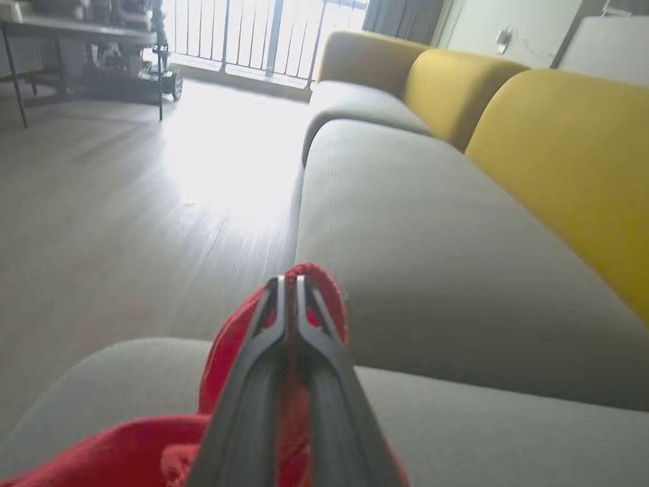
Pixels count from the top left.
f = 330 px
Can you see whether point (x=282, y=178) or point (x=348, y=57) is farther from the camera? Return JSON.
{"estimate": "point (x=348, y=57)"}
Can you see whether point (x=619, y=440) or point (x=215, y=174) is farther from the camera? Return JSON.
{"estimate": "point (x=215, y=174)"}
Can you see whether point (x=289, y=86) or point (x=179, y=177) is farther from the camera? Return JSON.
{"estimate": "point (x=289, y=86)"}
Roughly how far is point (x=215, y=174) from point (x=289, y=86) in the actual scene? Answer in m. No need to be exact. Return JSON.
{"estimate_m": 1.9}
